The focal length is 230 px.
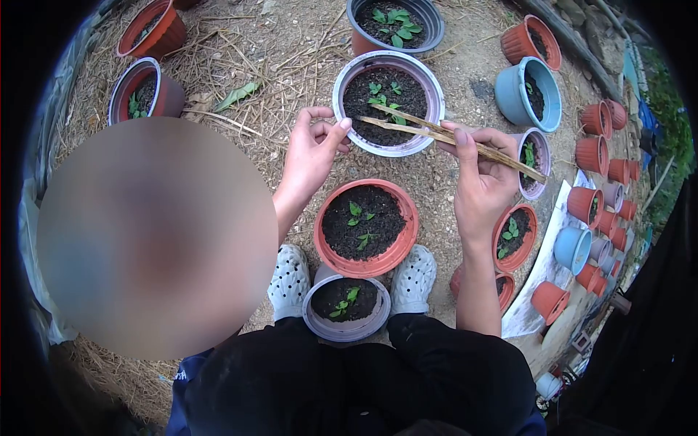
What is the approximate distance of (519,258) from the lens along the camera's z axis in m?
0.498

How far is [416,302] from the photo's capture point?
504 mm

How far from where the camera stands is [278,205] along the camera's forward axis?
274 mm

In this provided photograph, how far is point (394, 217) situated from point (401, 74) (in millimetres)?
260

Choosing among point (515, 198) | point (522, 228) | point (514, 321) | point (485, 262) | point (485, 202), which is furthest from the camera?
point (514, 321)

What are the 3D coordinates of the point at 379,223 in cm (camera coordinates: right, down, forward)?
(3.4, -0.1, 40.9)

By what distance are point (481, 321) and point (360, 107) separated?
16.05 inches

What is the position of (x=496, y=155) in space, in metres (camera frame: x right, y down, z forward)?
(0.134, -0.068, 0.186)

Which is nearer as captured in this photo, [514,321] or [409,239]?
[409,239]

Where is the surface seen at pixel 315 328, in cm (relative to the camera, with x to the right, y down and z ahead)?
(-9.3, 21.4, 41.8)

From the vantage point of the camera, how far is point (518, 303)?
71.9 cm

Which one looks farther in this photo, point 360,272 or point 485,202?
point 360,272

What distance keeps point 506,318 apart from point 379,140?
2.866 ft

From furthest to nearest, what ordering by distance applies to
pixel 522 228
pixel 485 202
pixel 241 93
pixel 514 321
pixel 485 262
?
pixel 514 321 → pixel 522 228 → pixel 241 93 → pixel 485 262 → pixel 485 202

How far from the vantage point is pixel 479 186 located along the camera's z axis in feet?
0.701

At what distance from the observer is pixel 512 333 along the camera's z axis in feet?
2.760

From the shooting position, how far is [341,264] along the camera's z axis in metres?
0.391

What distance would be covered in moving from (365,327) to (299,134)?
400mm

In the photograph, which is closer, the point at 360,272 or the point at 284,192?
the point at 284,192

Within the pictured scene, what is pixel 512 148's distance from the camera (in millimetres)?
172

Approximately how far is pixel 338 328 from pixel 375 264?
17.8cm

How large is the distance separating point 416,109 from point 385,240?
247 millimetres

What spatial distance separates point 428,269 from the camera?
20.92 inches
